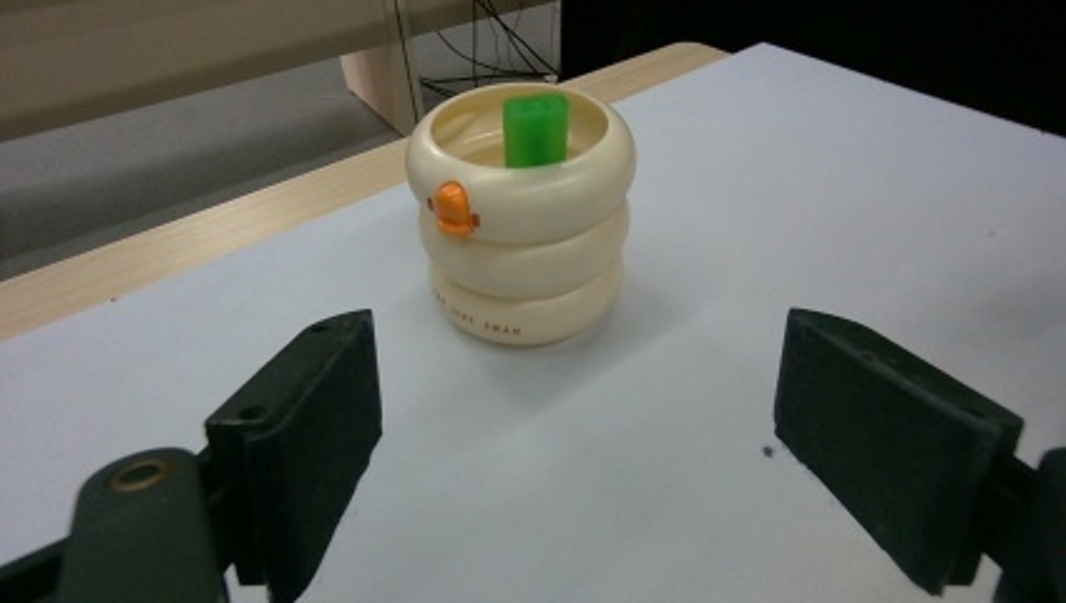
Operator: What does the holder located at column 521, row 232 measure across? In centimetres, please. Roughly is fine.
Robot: Approximately 10cm
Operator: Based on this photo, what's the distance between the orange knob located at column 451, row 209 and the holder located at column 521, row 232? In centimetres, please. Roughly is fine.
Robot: Approximately 3cm
